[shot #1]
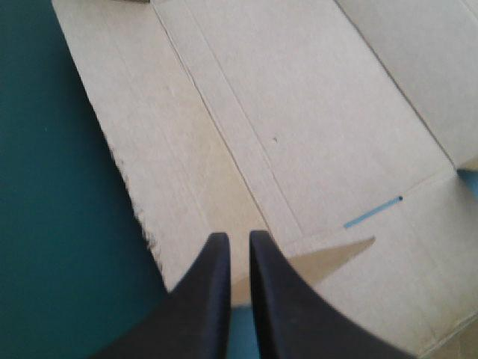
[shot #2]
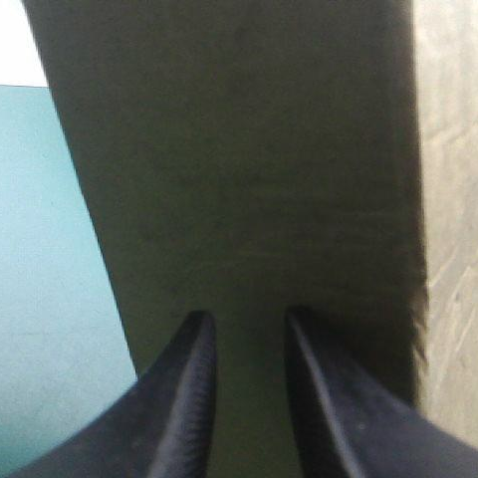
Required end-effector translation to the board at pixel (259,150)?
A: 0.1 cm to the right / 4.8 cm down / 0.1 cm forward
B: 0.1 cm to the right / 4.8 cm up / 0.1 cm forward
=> B
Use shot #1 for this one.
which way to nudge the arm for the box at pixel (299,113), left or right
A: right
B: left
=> A
